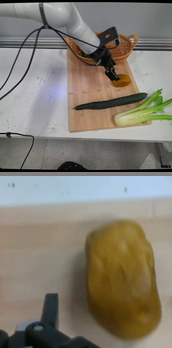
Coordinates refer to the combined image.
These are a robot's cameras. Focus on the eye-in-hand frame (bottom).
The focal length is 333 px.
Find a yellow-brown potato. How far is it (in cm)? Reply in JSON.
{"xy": [124, 276], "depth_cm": 23.7}
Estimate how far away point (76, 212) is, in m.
0.33
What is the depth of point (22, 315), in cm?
29.0
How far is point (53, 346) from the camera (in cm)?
11.5
